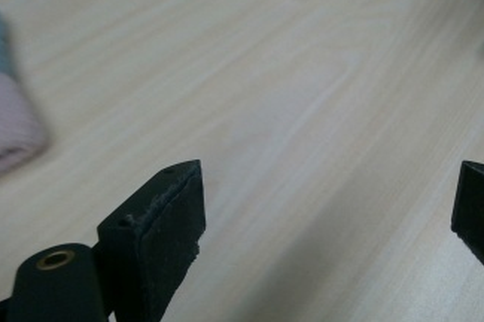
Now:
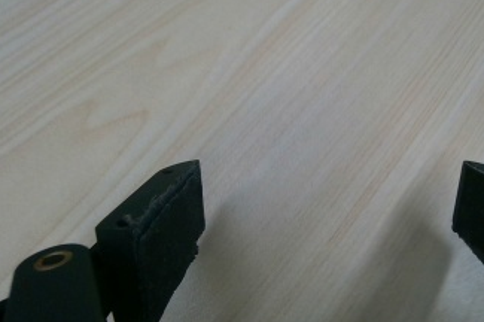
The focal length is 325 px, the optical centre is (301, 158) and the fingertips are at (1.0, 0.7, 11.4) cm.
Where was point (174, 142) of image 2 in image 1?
[240, 206]
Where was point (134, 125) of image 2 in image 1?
[210, 192]
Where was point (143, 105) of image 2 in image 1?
[215, 176]
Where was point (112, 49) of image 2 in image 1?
[189, 129]
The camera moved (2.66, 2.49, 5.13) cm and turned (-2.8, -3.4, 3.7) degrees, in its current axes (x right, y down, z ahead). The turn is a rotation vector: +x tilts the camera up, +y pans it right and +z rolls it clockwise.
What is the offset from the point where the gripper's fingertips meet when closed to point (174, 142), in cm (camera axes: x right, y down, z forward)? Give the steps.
Match in image 1: (240, 206)
Lens distortion: small
With the camera's turn undone = (240, 206) rotated by (2.8, 3.4, -3.7) degrees = (263, 193)
Disparity in x = 263 - 174 = 89 px
Pixels from centre = 263 - 301 = -38 px
Depth = (focal length * move right - pixels from centre * move ahead) / disparity = (325 * 2.66 - (-38) * 5.13) / 89 = (864.5 - (-194.94)) / 89 = 1059.44 / 89 = 11.9 cm
Right of the camera = (x - centre x) * depth / focal length = (174 - 301) * 11.9 / 325 = -4.7 cm
Down from the camera = (y - centre y) * depth / focal length = (142 - 158) * 11.9 / 325 = -0.6 cm
Offset = (right, down, depth) - fingertips = (-4.7, -0.6, 11.9) - (1.0, 0.7, 11.4) = (-5.7, -1.3, 0.5) cm
Is that point where the fingertips would close? no
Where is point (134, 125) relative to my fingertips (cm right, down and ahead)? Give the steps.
Match in image 1: (210, 192)
Lens distortion: small
With the camera's turn undone = (210, 192) rotated by (2.8, 3.4, -3.7) degrees = (233, 181)
Disparity in x = 233 - 134 = 99 px
Pixels from centre = 233 - 301 = -68 px
Depth = (focal length * move right - pixels from centre * move ahead) / disparity = (325 * 2.66 - (-68) * 5.13) / 99 = (864.5 - (-348.84)) / 99 = 1213.34 / 99 = 12.3 cm
Right of the camera = (x - centre x) * depth / focal length = (134 - 301) * 12.3 / 325 = -6.3 cm
Down from the camera = (y - centre y) * depth / focal length = (125 - 158) * 12.3 / 325 = -1.2 cm
Offset = (right, down, depth) - fingertips = (-6.3, -1.2, 12.3) - (1.0, 0.7, 11.4) = (-7.3, -1.9, 0.9) cm
Is that point where the fingertips would close? no
